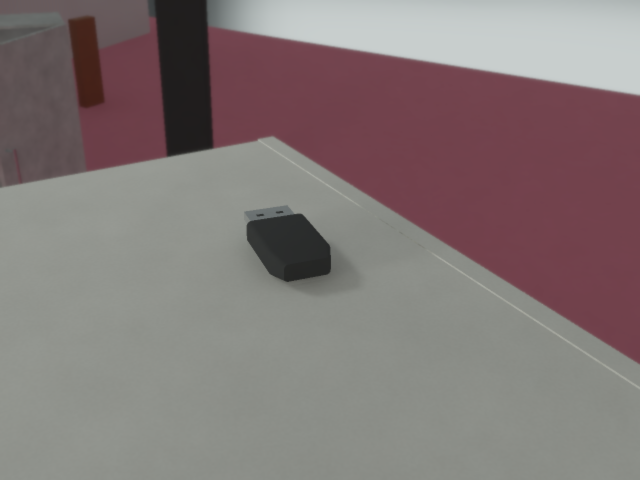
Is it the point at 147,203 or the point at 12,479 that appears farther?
the point at 147,203

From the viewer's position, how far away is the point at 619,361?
16.4 cm

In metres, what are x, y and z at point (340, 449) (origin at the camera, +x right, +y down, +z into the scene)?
(0.004, 0.040, 0.138)

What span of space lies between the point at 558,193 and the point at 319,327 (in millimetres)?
3035

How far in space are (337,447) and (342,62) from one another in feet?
16.25

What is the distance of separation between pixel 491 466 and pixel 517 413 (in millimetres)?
17

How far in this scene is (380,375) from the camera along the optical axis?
15.8 cm

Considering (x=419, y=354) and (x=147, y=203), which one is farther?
(x=147, y=203)

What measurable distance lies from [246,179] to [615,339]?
2070 millimetres

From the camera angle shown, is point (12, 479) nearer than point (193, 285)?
Yes

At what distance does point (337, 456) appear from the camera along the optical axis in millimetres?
136

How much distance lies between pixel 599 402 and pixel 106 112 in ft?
12.92

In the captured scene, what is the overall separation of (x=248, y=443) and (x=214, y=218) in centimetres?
10.0

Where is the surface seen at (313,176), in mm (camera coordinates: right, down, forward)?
(-2, -23, 257)

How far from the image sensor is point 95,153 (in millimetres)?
3299

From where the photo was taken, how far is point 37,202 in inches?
9.13

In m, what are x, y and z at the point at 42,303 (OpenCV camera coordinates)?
(-0.070, 0.016, 0.180)

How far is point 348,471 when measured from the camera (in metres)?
0.13

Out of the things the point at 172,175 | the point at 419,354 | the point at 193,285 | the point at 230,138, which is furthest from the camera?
the point at 230,138

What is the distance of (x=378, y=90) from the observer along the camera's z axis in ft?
14.23

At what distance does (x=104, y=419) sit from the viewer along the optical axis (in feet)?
0.47

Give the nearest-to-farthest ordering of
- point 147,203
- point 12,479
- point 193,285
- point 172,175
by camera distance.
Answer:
1. point 12,479
2. point 193,285
3. point 147,203
4. point 172,175

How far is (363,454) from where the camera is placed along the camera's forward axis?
13.7 centimetres
